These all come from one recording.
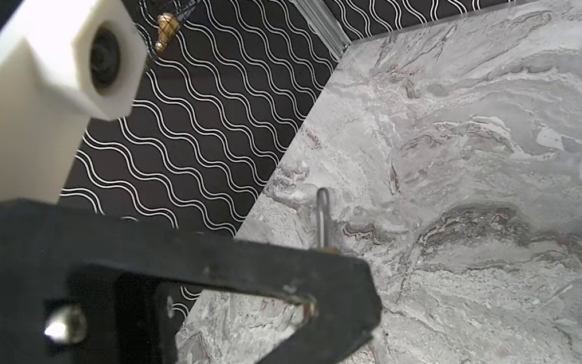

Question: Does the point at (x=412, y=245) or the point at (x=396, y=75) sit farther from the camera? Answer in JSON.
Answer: {"estimate": "point at (x=396, y=75)"}

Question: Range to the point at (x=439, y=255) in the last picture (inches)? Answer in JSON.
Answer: {"estimate_in": 15.6}

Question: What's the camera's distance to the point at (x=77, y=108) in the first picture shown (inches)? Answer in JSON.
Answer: {"estimate_in": 4.9}

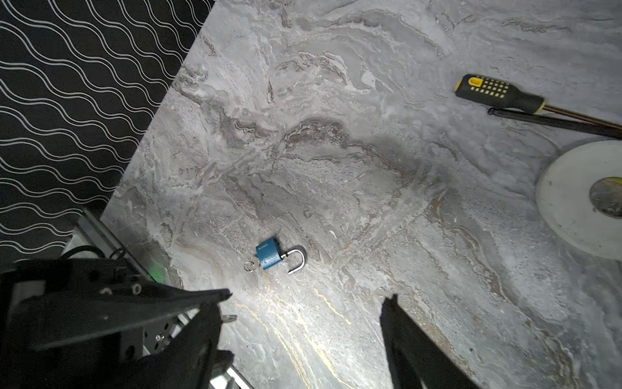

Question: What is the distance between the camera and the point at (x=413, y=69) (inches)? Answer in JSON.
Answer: {"estimate_in": 13.5}

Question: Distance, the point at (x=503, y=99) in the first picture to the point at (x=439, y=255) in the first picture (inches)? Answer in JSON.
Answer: {"estimate_in": 8.1}

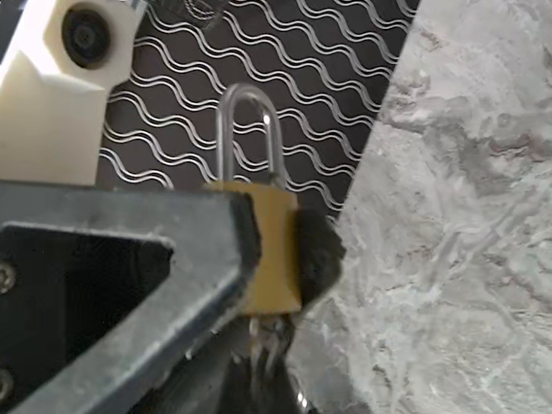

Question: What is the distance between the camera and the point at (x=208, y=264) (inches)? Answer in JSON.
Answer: {"estimate_in": 3.4}

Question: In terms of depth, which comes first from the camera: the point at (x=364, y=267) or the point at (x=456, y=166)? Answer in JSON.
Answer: {"estimate": "point at (x=456, y=166)"}

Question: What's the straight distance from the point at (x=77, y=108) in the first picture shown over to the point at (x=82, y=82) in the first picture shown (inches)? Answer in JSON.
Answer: {"estimate_in": 0.3}

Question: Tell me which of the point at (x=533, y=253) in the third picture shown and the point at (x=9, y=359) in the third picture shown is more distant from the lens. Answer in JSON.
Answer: {"estimate": "point at (x=533, y=253) in the third picture shown"}

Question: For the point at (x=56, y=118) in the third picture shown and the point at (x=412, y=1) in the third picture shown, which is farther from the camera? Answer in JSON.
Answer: {"estimate": "point at (x=412, y=1) in the third picture shown"}

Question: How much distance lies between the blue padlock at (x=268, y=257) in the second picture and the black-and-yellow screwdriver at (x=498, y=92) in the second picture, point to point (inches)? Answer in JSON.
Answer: {"estimate_in": 14.7}

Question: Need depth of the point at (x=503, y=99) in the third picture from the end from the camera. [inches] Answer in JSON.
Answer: {"estimate_in": 17.7}

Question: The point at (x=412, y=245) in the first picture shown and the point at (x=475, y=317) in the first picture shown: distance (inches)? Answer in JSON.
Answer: {"estimate_in": 4.3}

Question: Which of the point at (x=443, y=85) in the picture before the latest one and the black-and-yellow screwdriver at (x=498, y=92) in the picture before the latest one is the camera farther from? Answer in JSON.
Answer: {"estimate": "point at (x=443, y=85) in the picture before the latest one"}

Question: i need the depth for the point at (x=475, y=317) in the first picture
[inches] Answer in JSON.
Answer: {"estimate_in": 13.3}

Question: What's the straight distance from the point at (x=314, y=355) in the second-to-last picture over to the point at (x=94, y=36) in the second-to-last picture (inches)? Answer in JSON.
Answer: {"estimate_in": 27.5}

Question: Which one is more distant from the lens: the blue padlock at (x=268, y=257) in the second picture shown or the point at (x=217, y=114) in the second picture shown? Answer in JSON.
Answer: {"estimate": "point at (x=217, y=114) in the second picture shown"}

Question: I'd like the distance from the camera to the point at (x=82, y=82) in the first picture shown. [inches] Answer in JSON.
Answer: {"estimate_in": 4.7}

